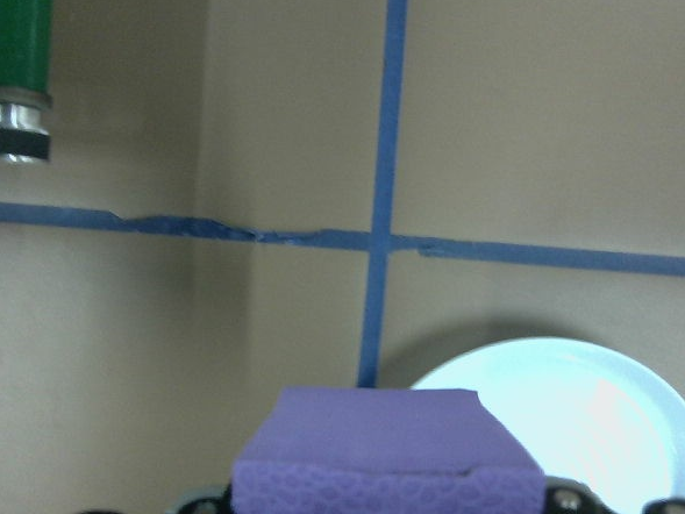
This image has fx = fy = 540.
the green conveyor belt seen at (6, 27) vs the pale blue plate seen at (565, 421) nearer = The green conveyor belt.
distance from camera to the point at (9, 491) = 11.1 inches.
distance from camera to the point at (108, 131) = 10.5 inches.
